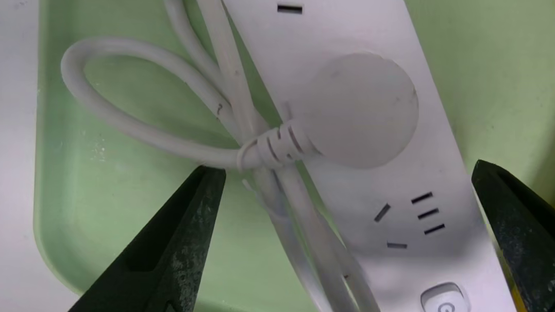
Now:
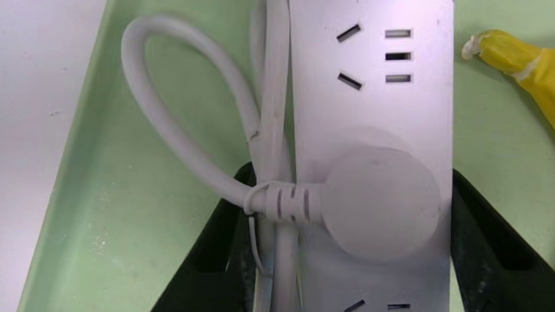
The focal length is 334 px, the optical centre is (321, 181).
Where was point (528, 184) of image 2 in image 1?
[532, 45]
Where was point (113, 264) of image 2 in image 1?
[116, 169]
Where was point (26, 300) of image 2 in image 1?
[39, 210]
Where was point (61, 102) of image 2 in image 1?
out of view
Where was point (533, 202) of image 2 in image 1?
[536, 65]
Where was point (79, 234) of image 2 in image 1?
[77, 142]
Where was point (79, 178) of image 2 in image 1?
[64, 82]
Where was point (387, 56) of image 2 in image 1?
out of view
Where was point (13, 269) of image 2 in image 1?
[20, 185]
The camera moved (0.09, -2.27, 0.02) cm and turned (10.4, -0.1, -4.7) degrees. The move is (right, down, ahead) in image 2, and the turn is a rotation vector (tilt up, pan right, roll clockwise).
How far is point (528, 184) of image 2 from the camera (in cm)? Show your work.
Match in image 1: (532, 45)
Lens distortion: small
Without the rotation = (532, 45) rotated by (-10.4, 0.1, 4.7) degrees = (530, 128)
Shift in y = 128 - 184 = -56 px
Pixels from centre = 128 - 181 = -53 px
Depth = (focal length * move down - pixels from centre * move ahead) / shift = (334 * (-2.27) - (-53) * 0.02) / (-56) = (-758.18 - (-1.06)) / (-56) = -757.12 / (-56) = 13.5 cm
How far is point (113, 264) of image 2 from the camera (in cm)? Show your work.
Match in image 1: (116, 169)
Lens distortion: small
Without the rotation = (116, 169) rotated by (-10.4, 0.1, 4.7) degrees = (115, 213)
Shift in y = 213 - 264 = -51 px
Pixels from centre = 213 - 181 = 32 px
Depth = (focal length * move down - pixels from centre * move ahead) / shift = (334 * (-2.27) - 32 * 0.02) / (-51) = (-758.18 - 0.64) / (-51) = -758.82 / (-51) = 14.9 cm
